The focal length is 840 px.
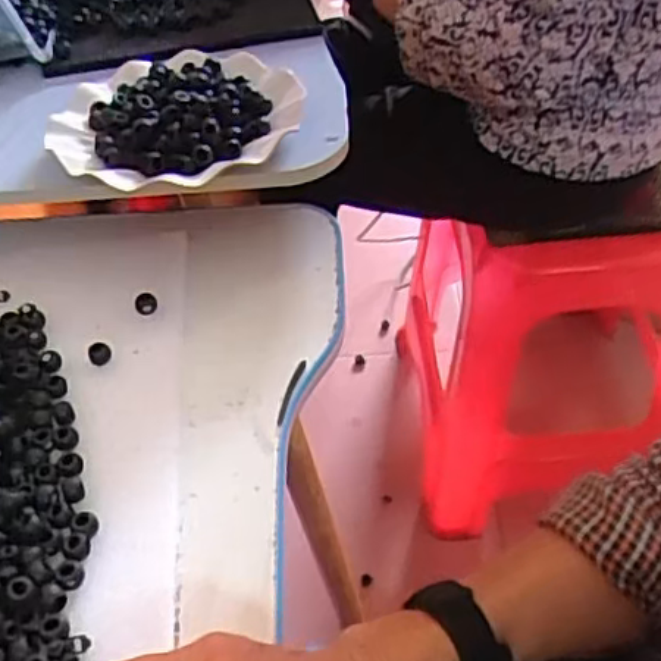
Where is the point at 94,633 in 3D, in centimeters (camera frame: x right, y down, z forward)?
(-12.3, 15.8, 43.8)

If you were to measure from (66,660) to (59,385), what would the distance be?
18.4 cm

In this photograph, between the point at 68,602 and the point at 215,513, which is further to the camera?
the point at 215,513

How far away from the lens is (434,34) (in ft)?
2.35

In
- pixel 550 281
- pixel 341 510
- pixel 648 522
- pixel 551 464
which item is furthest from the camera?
pixel 341 510

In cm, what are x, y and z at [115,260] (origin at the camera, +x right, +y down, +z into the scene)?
(-16.5, -5.4, 63.7)

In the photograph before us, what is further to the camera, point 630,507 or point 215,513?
point 215,513

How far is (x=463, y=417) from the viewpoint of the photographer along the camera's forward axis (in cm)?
101.4

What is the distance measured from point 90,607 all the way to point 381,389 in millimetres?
948

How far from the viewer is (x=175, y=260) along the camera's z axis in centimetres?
63.7

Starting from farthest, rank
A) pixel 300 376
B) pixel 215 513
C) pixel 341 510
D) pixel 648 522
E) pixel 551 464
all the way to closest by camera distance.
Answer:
pixel 341 510
pixel 551 464
pixel 300 376
pixel 215 513
pixel 648 522

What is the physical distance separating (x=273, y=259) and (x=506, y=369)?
1.346ft

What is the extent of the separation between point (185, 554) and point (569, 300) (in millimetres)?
569

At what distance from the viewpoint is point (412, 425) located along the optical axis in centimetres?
132.6

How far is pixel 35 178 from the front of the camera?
589 millimetres

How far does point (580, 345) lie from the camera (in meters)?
1.41

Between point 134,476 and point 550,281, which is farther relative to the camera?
point 550,281

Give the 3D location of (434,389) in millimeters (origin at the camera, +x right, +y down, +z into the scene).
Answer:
(152, 87, 1231)

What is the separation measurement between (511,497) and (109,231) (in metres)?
0.68

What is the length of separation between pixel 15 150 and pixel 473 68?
385 millimetres

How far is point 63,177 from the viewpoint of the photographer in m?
0.58

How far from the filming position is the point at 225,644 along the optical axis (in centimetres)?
38.4

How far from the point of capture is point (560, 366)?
1.41m
